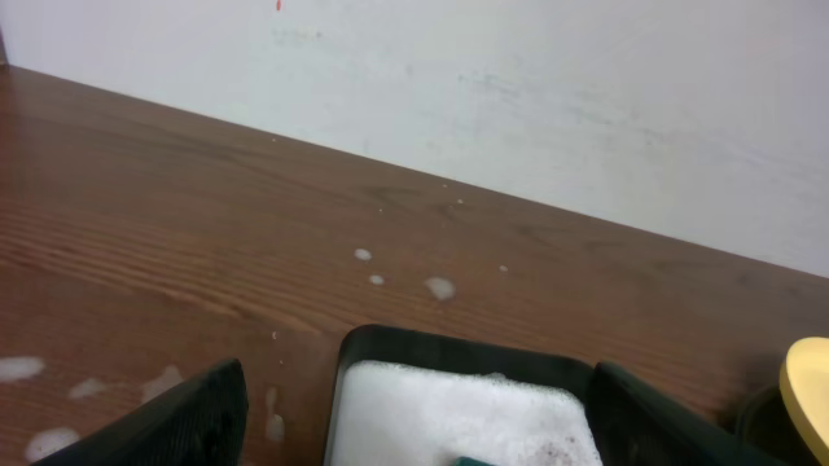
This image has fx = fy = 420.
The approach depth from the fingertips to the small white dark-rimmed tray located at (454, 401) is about 12.8 centimeters.
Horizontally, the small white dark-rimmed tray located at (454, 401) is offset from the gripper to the right.
